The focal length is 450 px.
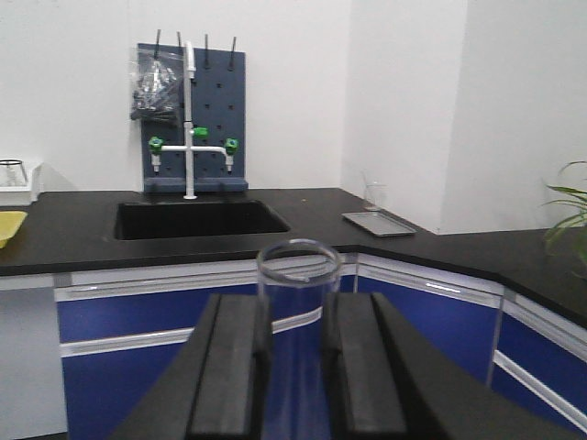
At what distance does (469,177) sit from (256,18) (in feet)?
3.329

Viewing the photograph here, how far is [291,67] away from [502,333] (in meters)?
1.260

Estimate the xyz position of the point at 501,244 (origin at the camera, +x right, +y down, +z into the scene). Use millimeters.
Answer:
(622, 111, 1357)

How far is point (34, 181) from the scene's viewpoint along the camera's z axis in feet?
5.027

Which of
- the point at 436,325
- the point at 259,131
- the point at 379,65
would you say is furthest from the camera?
the point at 259,131

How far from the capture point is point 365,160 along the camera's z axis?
1.821 meters

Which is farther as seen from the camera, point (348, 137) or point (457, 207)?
point (348, 137)

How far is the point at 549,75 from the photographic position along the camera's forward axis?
4.600 feet

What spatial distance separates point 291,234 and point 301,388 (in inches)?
47.93

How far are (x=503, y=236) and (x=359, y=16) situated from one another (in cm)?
102.0

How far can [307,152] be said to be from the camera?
197.9 centimetres

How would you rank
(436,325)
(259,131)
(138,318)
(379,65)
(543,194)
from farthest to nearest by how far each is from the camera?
1. (259,131)
2. (379,65)
3. (543,194)
4. (436,325)
5. (138,318)

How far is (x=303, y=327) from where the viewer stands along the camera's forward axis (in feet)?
0.368

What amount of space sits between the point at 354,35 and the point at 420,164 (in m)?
0.709

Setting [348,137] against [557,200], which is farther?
[348,137]

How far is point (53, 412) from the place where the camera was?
149.1cm

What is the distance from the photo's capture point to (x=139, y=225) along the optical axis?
160.5 centimetres

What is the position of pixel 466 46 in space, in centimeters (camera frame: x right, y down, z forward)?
(49.0, -45.4, 128.3)

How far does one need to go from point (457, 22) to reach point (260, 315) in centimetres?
139.6

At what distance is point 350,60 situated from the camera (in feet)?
6.229

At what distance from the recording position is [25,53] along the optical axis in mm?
1559

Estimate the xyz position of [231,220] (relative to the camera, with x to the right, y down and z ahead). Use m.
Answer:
(-0.231, 0.052, 1.715)

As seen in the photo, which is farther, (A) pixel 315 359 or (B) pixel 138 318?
(B) pixel 138 318
